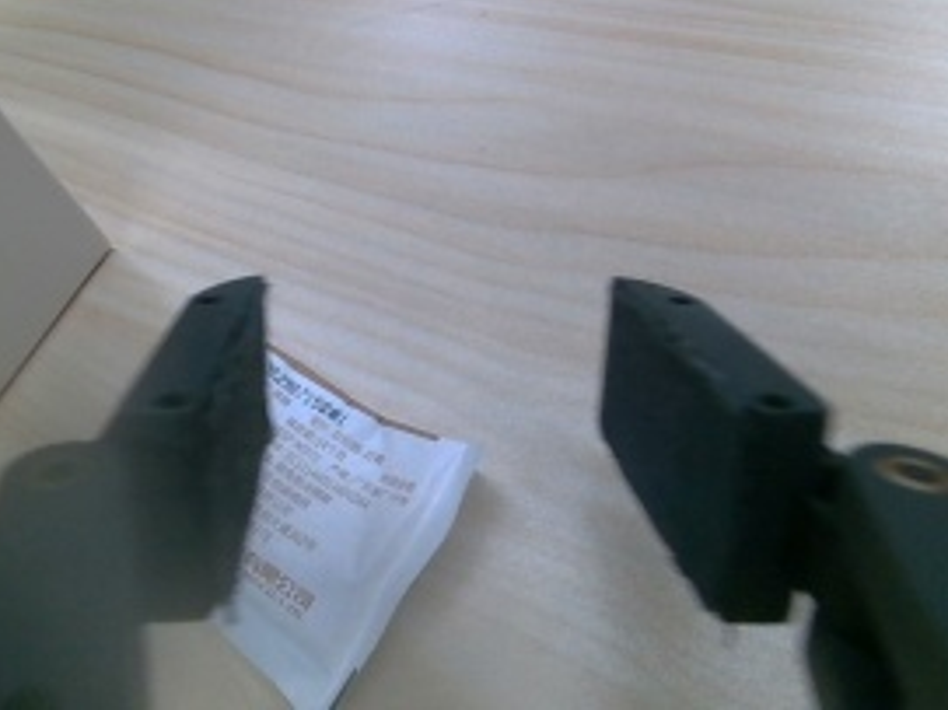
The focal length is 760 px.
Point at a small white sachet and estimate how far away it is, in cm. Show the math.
Pixel: (348, 543)
Edges: (252, 656), (371, 414)
Span in pixels = sqrt((371 - 252)^2 + (656 - 414)^2) = 270 px
Real span ≈ 4.5 cm
Depth = focal length * real span / span in pixels = 760 * 4.5 / 270 = 12.7 cm
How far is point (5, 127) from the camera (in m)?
0.153
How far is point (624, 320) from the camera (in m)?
0.092
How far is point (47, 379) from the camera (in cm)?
17.0
